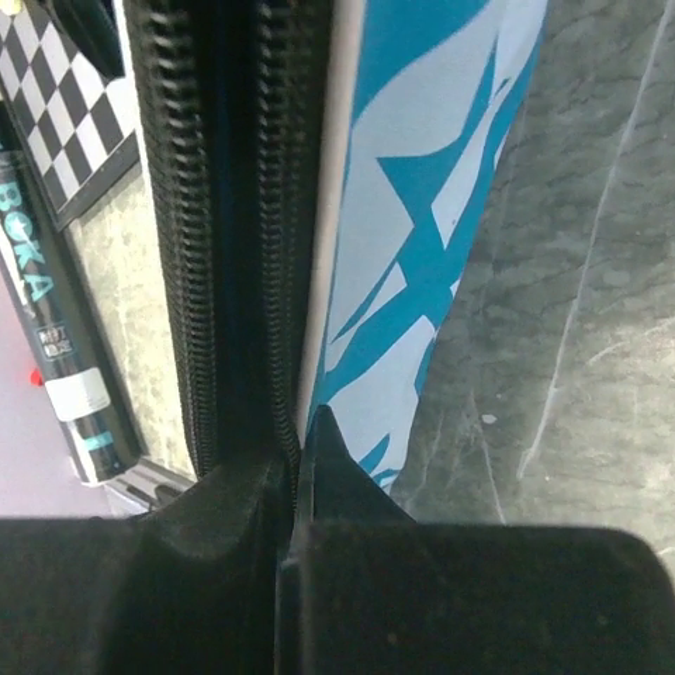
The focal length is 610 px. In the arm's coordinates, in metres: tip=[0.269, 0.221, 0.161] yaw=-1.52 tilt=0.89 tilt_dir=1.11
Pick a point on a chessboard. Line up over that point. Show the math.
Chessboard: pixel (72, 108)
Going straight down, the gripper lands at: (592, 263)
Gap right in the picture ≈ -0.403 m
Gap up in the picture ≈ 0.025 m
Picture right, in the arm's axes = (cos(yaw), sin(yaw)) = (cos(-1.52), sin(-1.52)) = (0.051, -0.999)
Picture up, in the arm's axes = (-sin(yaw), cos(yaw)) = (0.999, 0.051)
Move = gap right · picture right + gap up · picture up = -0.403 · (0.051, -0.999) + 0.025 · (0.999, 0.051) = (0.004, 0.404) m
Goal = tip + move = (0.269, 0.221) + (0.004, 0.404) = (0.273, 0.625) m
Distance to move = √(0.004² + 0.404²) = 0.404 m
Lined up before the move (within 0.02 m)? 0.404 ≥ 0.02, so no
